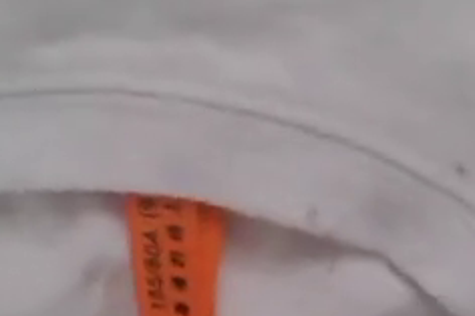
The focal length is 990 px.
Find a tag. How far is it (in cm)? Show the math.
Pixel: (180, 276)
Edge pixels: (134, 280), (219, 279)
Size in the image = sqrt((219 - 134)^2 + (280 - 279)^2) = 85 px
Real size ≈ 1.6 cm
Depth = focal length * real size / size in the image = 990 * 1.6 / 85 = 18.6 cm
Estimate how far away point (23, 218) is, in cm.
19.8
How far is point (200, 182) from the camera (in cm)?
18.3
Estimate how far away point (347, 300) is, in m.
0.192
